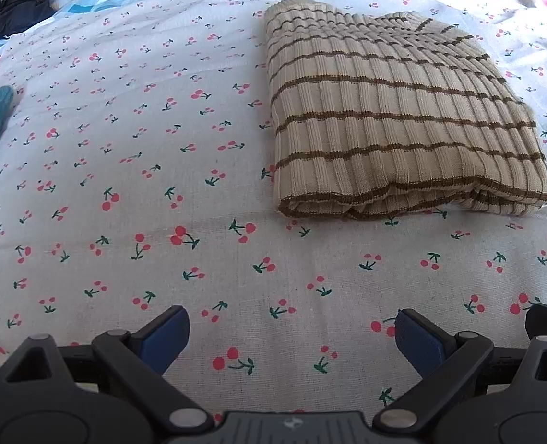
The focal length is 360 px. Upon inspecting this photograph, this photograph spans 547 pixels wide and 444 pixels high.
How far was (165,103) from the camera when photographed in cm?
30.1

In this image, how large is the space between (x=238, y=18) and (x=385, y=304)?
1.310 feet

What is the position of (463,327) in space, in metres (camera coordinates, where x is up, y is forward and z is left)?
(-0.052, 0.153, -0.093)

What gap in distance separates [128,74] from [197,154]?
193 millimetres

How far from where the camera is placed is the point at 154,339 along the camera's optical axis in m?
0.100

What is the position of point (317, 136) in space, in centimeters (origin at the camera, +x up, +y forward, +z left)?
(4.8, 19.7, -2.5)

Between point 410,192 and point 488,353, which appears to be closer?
point 488,353

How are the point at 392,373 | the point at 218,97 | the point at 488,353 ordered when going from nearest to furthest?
the point at 488,353, the point at 392,373, the point at 218,97

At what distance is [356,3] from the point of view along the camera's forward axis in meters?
0.413

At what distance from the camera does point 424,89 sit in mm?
210

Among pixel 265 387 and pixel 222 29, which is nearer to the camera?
pixel 265 387

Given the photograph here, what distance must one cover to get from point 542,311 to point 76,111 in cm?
40.9

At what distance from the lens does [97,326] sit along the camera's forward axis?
167 mm

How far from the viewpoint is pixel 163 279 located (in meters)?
0.191

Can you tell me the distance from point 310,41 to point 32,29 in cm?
69.8

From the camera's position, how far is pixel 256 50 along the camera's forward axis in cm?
34.3

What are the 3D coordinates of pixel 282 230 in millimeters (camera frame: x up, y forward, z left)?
(-5, 208, -5)

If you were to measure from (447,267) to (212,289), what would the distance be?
12.6 cm

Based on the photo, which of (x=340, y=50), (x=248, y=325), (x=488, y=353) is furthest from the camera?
(x=340, y=50)

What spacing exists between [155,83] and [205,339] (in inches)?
10.53

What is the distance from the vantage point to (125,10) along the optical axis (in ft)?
1.704

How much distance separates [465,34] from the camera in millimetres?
274

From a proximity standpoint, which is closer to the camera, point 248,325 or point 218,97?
point 248,325
